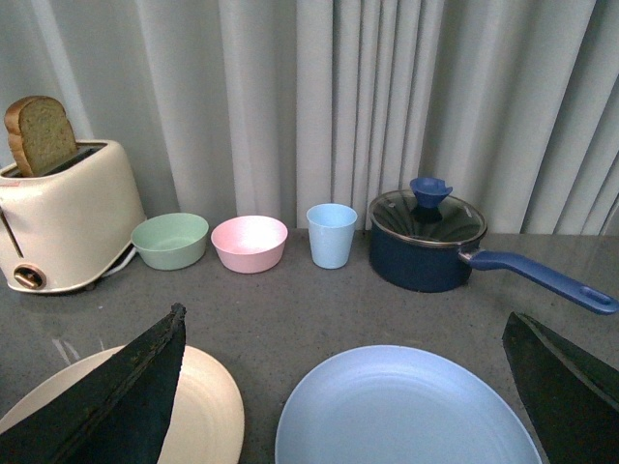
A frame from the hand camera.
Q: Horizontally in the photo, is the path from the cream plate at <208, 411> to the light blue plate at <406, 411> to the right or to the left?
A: Right
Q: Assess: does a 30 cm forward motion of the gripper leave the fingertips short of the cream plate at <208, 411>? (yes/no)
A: No
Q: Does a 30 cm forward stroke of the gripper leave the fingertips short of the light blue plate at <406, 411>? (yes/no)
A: No
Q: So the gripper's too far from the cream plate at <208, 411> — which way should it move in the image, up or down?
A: Down
